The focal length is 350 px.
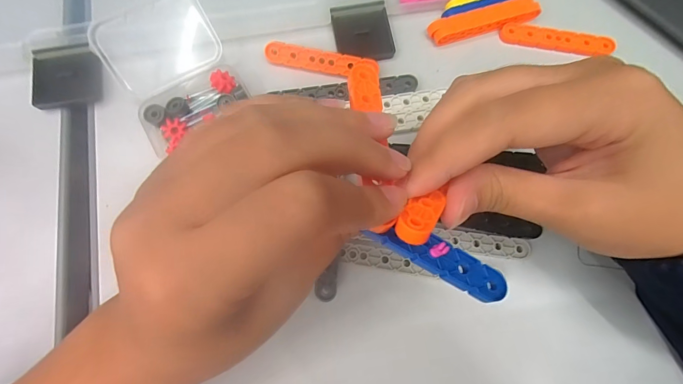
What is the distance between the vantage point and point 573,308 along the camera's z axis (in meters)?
0.20

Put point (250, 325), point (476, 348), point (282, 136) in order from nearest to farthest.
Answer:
point (282, 136)
point (250, 325)
point (476, 348)

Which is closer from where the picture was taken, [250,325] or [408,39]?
[250,325]

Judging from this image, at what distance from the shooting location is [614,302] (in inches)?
8.04

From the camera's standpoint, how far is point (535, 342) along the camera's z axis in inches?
7.89

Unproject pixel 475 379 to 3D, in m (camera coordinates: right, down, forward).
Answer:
(0.076, 0.106, 0.198)

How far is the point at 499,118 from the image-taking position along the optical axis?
0.371 feet

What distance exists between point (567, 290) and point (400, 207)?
151mm

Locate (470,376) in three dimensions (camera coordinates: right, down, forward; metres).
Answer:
(0.073, 0.104, 0.198)

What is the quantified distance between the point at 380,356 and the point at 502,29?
226 mm

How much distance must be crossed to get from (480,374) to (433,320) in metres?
0.04

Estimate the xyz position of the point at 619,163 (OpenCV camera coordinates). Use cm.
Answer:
(9.5, -1.0, 12.0)

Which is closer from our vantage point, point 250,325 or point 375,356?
point 250,325

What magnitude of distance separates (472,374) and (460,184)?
0.13 meters

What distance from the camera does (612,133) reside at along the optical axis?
0.369ft

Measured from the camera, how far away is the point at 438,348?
8.02 inches

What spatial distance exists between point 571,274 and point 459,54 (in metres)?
0.16

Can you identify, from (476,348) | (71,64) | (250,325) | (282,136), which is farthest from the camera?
(71,64)

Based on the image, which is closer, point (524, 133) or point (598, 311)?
point (524, 133)

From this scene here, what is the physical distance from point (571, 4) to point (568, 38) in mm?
35

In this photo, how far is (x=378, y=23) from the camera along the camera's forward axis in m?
0.23

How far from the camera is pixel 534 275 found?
207mm

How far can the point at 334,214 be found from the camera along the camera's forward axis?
91 mm
